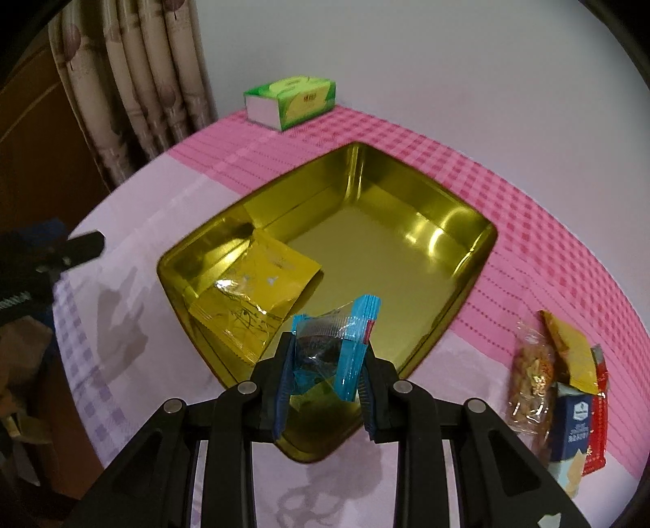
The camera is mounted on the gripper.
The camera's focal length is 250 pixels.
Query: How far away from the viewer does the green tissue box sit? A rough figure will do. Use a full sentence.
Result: Relative to the camera, the green tissue box sits at a depth of 31 cm.
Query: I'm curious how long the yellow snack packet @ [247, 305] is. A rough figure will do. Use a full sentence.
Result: The overall length of the yellow snack packet @ [247, 305] works out to 9 cm.
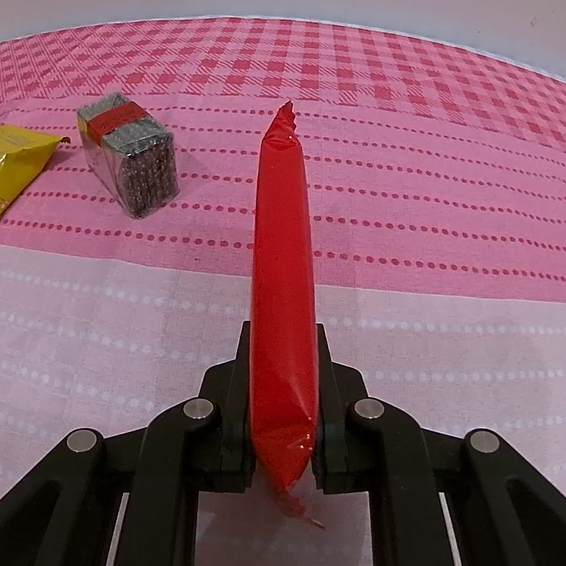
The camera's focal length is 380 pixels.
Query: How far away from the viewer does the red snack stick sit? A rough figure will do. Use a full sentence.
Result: Relative to the camera, the red snack stick sits at a depth of 8 cm.
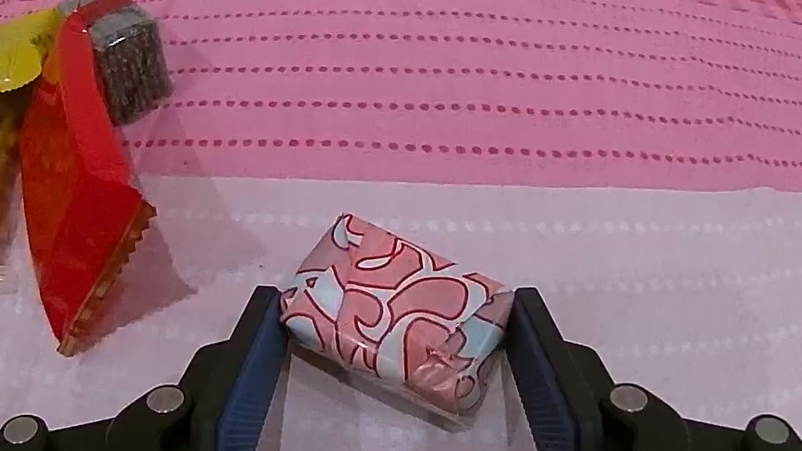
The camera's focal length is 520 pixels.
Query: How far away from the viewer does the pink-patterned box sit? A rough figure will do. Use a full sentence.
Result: Relative to the camera, the pink-patterned box sits at a depth of 11 cm.
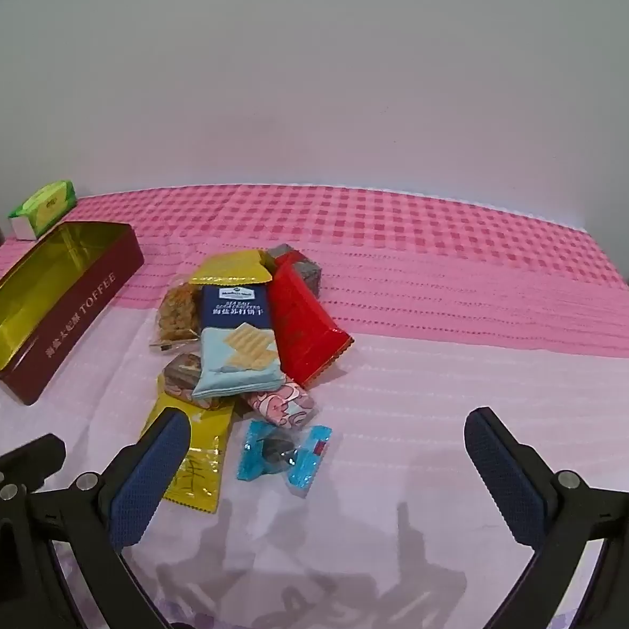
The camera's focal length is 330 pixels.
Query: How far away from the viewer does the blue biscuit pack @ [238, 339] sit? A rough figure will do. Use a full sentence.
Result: Relative to the camera, the blue biscuit pack @ [238, 339] sits at a depth of 22 cm.
